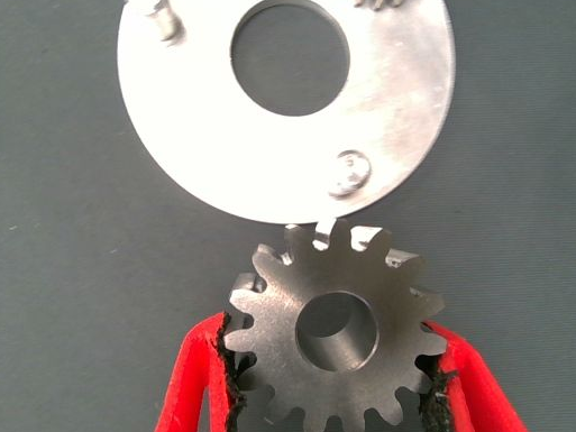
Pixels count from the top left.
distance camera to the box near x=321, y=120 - can't see any box
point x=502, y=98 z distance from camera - 18.7 cm
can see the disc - YES
